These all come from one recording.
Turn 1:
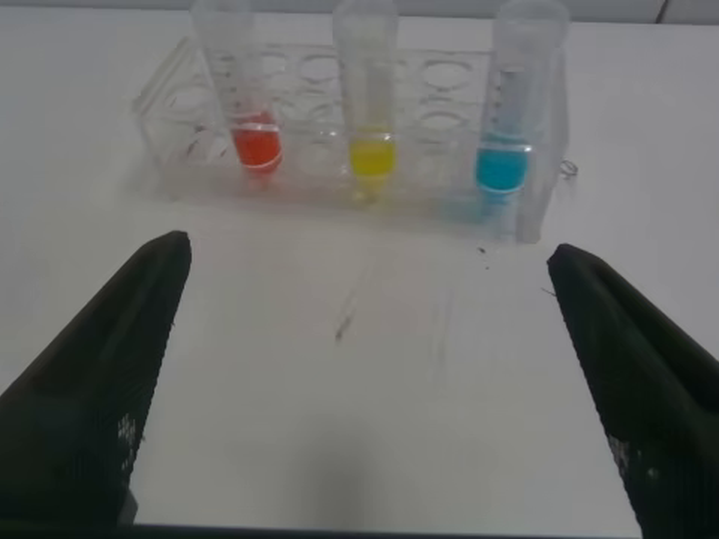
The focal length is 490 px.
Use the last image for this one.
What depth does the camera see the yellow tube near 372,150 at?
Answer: 28.9 centimeters
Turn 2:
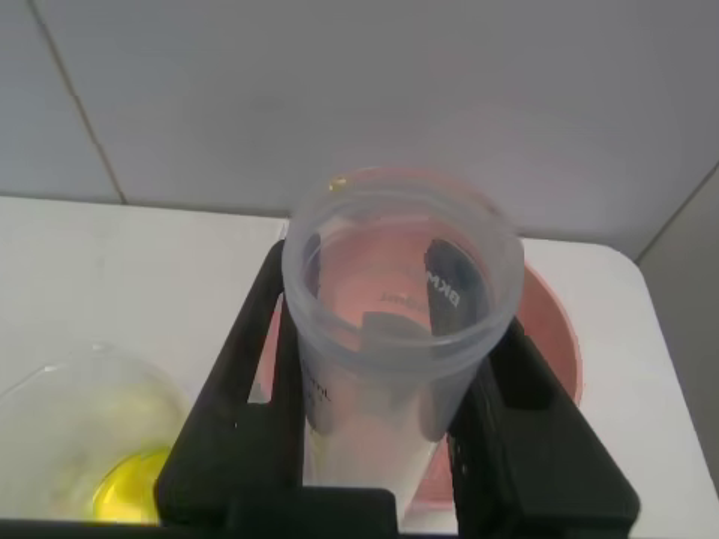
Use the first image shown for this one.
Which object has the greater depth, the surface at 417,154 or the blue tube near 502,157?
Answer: the surface at 417,154
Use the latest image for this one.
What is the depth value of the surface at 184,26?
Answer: 25.8 centimeters
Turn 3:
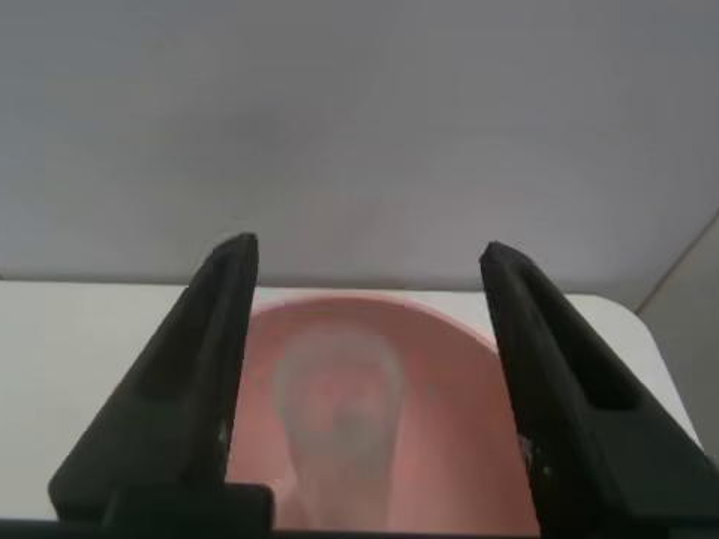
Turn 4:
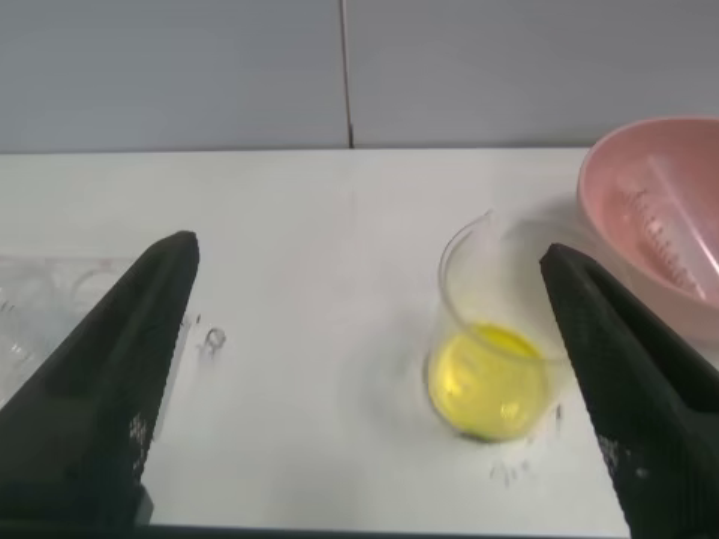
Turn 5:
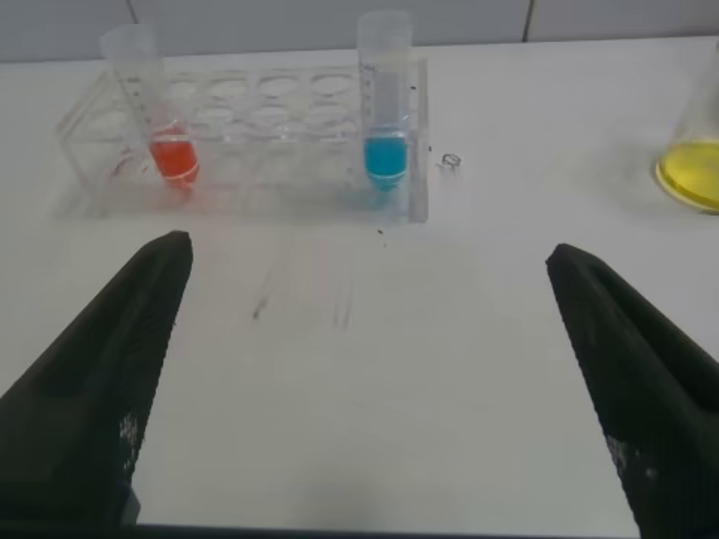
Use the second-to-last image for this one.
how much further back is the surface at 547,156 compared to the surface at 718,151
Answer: 8.8 centimeters
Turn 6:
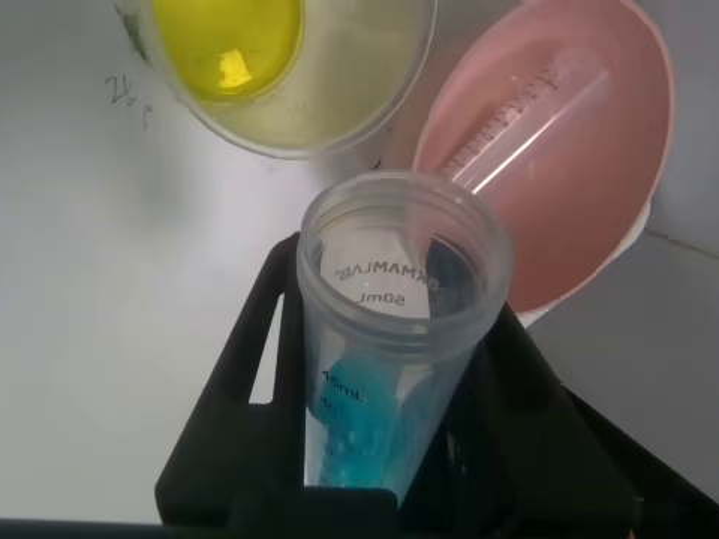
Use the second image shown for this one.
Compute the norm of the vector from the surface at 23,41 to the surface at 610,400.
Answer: 40.5 centimeters
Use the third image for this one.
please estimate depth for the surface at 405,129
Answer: 21.3 centimeters
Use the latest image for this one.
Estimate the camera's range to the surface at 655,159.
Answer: 25.7 centimeters
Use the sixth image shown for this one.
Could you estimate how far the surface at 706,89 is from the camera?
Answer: 29.3 centimeters
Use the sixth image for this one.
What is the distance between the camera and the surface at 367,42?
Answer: 24.2 centimeters
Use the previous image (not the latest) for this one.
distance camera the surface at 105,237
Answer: 34.7 centimeters
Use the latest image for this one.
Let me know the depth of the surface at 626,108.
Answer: 25.4 centimeters
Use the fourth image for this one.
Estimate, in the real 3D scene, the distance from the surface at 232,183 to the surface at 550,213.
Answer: 25.7 centimeters
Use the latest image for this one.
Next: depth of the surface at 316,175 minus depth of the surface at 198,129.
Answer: 3.6 centimeters
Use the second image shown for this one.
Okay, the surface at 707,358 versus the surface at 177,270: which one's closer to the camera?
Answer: the surface at 177,270
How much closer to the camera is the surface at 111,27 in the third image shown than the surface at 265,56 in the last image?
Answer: 4.5 centimeters
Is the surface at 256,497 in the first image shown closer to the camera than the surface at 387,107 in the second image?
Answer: yes
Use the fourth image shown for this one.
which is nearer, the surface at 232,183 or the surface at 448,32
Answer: the surface at 448,32
